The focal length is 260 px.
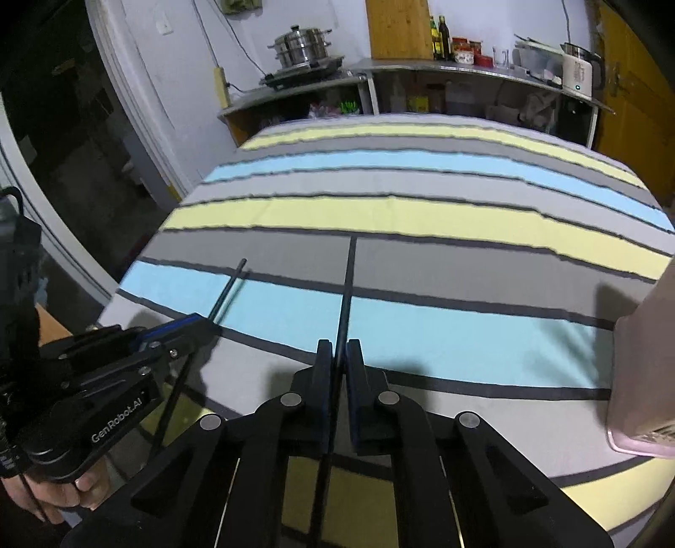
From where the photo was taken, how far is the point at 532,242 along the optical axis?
15.7 cm

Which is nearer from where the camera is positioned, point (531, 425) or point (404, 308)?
point (531, 425)

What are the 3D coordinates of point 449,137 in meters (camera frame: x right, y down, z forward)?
(0.152, -0.192, 0.281)

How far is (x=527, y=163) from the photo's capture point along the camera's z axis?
0.221 metres

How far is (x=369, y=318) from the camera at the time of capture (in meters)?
0.157

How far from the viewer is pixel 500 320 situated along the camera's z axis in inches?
5.23

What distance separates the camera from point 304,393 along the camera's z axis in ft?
0.268

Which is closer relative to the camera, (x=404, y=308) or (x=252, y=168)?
(x=404, y=308)

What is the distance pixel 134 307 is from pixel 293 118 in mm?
1242

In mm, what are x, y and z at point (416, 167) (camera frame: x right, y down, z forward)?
(86, -121, 245)

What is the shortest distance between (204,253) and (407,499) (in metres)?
0.256

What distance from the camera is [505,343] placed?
0.405ft

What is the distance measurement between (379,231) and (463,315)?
93mm

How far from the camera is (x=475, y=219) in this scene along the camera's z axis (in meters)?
0.184

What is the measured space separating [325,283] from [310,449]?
0.417 feet

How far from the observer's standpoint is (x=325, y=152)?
0.311 m

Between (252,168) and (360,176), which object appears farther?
(252,168)
